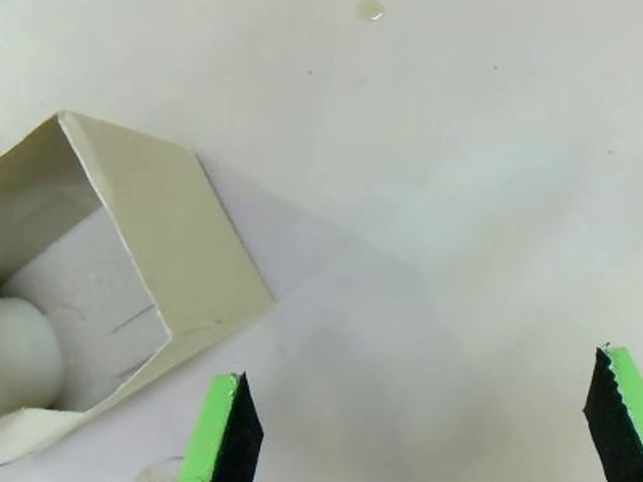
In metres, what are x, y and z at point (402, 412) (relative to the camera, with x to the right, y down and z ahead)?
(0.033, 0.072, 0.236)

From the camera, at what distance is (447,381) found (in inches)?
9.12

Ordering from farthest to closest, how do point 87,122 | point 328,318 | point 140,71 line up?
point 140,71
point 328,318
point 87,122

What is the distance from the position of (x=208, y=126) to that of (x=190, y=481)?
0.624 feet

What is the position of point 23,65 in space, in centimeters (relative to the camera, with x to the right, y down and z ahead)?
(-17.5, -9.9, 29.7)

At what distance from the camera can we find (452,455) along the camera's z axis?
0.230m

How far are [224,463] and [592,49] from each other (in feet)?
0.707

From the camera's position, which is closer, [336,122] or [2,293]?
[336,122]

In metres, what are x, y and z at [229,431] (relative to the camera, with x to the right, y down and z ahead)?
(-0.020, 0.040, 0.119)

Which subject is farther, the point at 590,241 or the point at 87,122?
the point at 590,241

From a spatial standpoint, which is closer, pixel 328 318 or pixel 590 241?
pixel 590 241

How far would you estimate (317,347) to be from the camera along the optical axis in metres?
0.246

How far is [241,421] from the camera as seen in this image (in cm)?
12.9

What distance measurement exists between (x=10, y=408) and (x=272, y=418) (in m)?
0.119

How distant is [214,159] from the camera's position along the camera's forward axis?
0.262 m

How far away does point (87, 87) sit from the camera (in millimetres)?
283

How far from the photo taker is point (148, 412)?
0.872 ft

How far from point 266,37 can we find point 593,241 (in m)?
0.171

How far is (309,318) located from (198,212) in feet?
0.214

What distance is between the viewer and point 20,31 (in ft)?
0.984

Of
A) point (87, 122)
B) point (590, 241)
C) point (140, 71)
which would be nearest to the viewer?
point (87, 122)

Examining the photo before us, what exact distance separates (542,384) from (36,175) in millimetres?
221

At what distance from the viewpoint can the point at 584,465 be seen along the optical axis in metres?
0.215
